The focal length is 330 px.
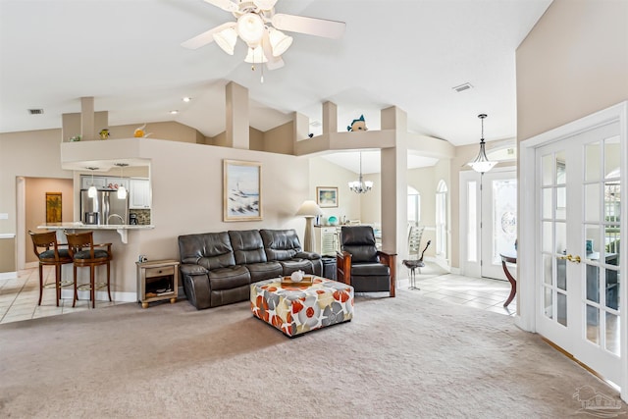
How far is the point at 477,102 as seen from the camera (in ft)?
15.8

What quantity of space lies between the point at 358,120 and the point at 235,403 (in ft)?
15.5

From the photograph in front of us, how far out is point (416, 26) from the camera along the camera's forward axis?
3656 millimetres

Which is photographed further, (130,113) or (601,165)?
(130,113)

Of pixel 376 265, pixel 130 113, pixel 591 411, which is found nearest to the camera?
pixel 591 411

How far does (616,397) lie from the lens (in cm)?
228

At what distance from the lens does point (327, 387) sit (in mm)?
2459

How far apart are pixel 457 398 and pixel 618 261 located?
63.0 inches

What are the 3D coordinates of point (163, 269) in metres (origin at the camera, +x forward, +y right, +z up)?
(4.57, -2.12, -0.84)

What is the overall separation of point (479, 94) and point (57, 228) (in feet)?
20.9

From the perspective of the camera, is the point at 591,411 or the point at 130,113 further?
the point at 130,113

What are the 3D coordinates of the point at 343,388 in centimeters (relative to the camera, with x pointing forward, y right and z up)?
(244, 22, -134)

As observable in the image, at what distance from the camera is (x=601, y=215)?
8.48 ft

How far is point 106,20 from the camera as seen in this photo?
10.3ft

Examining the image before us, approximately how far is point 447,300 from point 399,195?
184 cm

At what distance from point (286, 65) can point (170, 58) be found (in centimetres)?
162

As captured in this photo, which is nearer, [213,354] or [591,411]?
[591,411]

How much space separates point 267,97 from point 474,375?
539cm

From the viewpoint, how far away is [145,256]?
15.8 feet

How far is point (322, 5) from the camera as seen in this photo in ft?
11.8

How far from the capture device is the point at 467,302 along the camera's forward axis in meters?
4.65

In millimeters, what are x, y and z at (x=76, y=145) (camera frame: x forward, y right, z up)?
(4973, -3641, 976)

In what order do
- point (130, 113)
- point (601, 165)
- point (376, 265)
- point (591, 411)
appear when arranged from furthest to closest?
point (130, 113) → point (376, 265) → point (601, 165) → point (591, 411)
